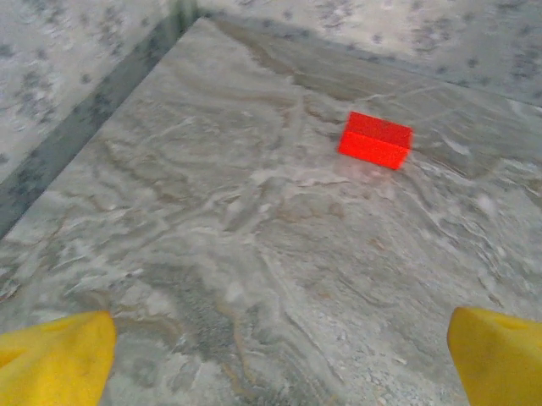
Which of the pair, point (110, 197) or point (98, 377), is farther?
point (110, 197)

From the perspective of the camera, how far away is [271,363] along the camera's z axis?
220 mm

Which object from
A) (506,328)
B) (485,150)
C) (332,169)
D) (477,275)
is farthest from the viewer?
(485,150)

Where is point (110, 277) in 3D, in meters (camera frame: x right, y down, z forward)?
(-0.121, 0.055, 0.243)

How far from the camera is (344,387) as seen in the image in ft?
0.70

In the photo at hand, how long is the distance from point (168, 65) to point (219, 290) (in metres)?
0.27

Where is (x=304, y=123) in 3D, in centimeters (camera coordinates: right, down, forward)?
(3.0, -8.2, 34.0)

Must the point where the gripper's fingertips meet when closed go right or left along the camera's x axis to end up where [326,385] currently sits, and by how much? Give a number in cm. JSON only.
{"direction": "right", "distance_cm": 3.2}

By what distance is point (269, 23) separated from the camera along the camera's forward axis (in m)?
0.44

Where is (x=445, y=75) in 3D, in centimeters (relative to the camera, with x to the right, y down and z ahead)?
(21.2, -16.0, 41.1)

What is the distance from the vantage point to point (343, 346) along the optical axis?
0.749 feet

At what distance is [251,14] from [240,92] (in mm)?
151

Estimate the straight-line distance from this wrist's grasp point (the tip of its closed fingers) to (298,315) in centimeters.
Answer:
15.2

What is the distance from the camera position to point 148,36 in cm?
41.8

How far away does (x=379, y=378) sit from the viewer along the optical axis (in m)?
0.22

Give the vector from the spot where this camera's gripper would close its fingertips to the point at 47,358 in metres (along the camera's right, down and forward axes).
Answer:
(-0.049, -0.003, -0.025)

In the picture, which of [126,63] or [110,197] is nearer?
[110,197]

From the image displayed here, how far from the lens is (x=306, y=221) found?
0.28 m

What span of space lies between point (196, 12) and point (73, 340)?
486mm

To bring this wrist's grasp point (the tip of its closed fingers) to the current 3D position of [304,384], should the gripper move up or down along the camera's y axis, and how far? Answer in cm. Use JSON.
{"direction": "down", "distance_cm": 8.3}

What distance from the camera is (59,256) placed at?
9.80 inches

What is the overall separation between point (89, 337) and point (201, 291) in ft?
0.54

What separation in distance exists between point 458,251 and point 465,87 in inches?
9.78

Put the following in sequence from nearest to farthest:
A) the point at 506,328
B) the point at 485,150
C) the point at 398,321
the point at 506,328, the point at 398,321, the point at 485,150

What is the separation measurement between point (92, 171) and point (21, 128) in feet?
0.23

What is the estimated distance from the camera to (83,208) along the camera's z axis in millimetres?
272

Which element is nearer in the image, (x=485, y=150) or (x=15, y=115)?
(x=15, y=115)
